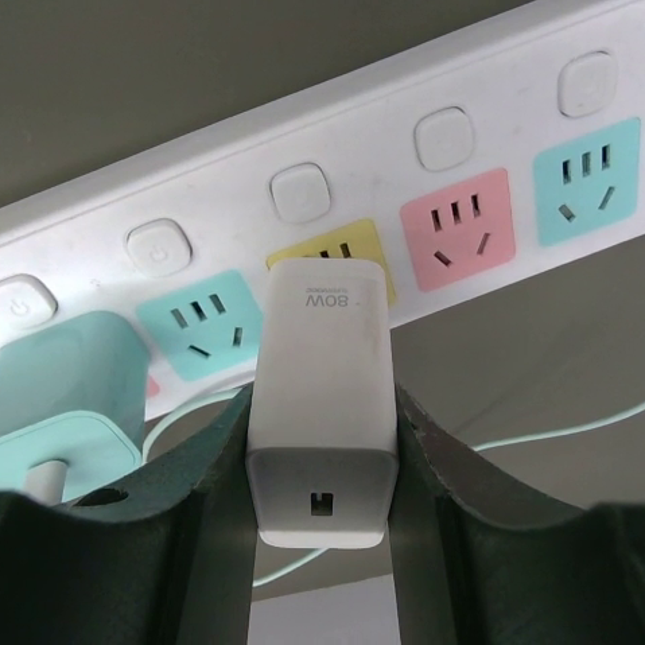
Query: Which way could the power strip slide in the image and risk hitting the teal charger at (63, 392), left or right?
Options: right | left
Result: left
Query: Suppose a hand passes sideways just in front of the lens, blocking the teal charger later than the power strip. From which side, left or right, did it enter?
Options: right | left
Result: right
